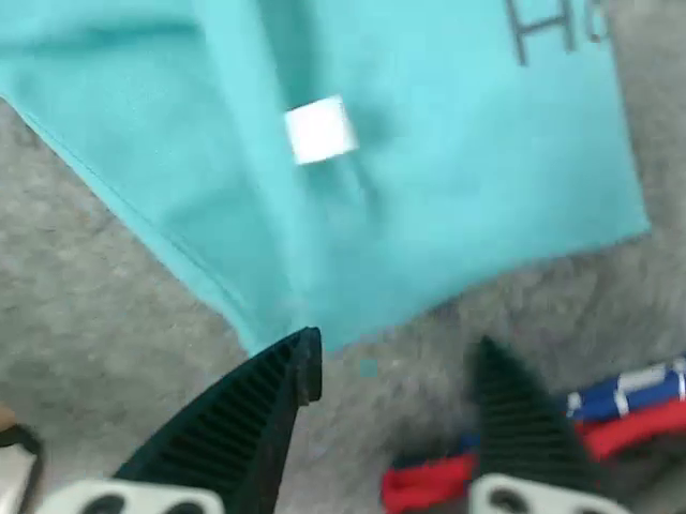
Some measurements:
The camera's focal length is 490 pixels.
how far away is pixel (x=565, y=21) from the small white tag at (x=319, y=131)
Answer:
About 4 inches, straight-line.
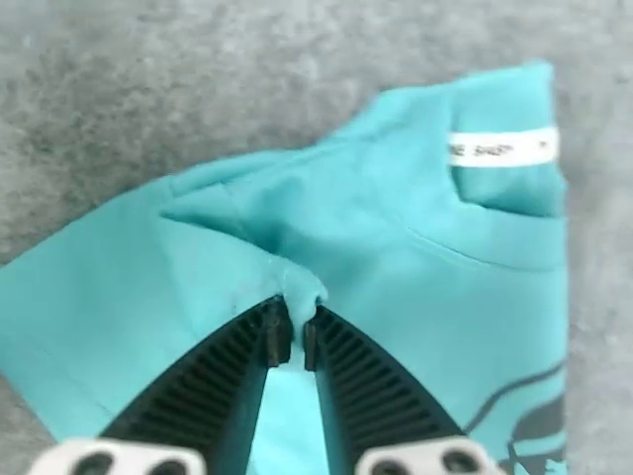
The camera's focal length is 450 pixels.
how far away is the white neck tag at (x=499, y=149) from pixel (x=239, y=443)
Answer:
About 4 inches, straight-line.
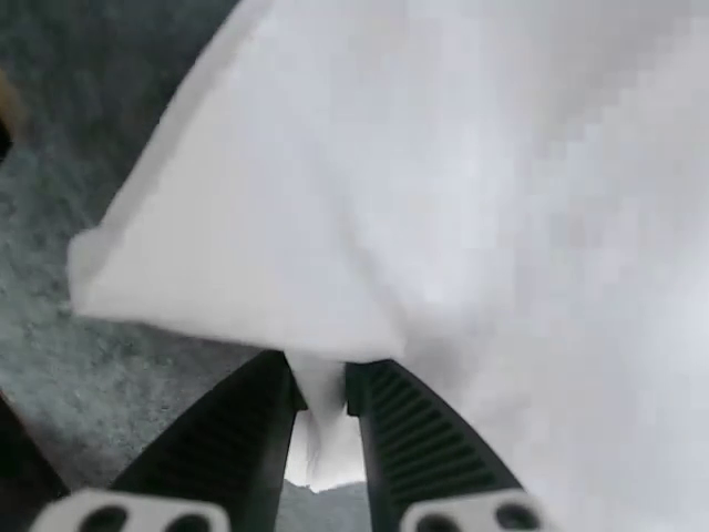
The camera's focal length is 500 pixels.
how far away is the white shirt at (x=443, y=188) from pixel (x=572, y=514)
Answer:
About 5 inches, straight-line.
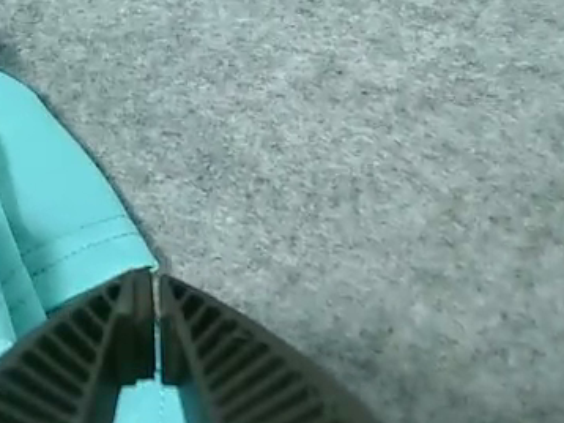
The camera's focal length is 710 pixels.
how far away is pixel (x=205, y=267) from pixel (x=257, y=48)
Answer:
About 3 inches, straight-line.
